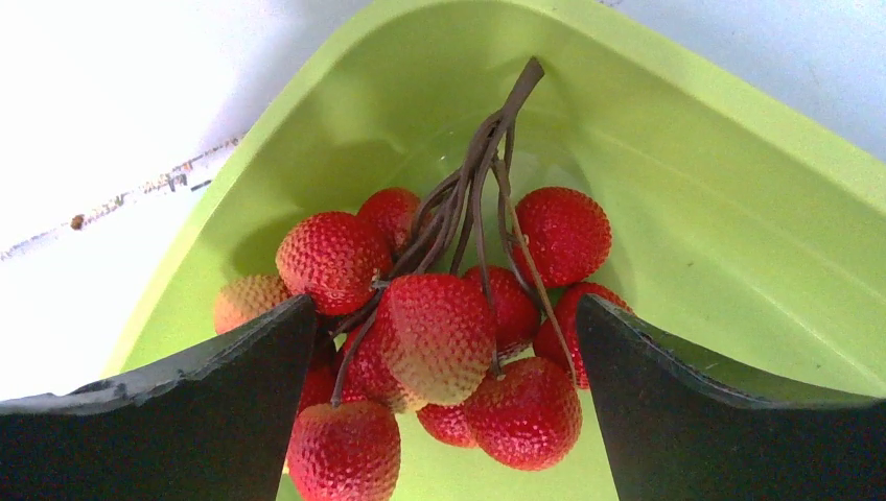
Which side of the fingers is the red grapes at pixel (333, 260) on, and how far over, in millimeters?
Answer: Left by 36 mm.
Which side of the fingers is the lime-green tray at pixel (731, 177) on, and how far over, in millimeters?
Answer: Right by 79 mm.
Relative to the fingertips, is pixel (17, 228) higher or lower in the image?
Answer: Higher.
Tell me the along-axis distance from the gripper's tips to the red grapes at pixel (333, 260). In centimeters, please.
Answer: 1.0 cm.
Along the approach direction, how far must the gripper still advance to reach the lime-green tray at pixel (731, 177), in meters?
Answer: 0.012 m.
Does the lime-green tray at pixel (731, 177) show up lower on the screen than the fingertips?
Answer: No.
